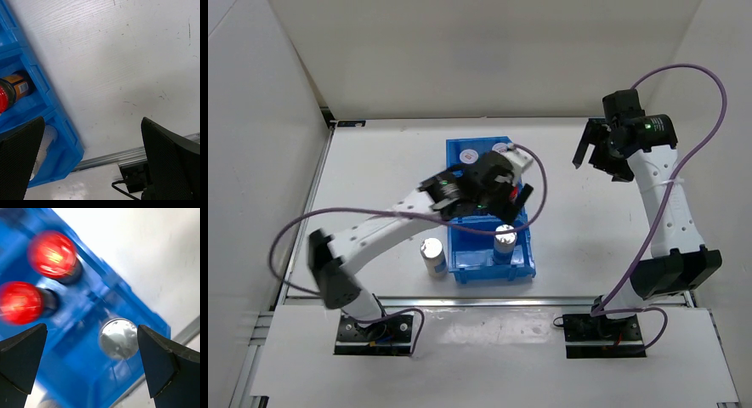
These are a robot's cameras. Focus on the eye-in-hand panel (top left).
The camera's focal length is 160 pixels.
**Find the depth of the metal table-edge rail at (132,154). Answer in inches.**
~18.6 in

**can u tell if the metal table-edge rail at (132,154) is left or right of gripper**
right

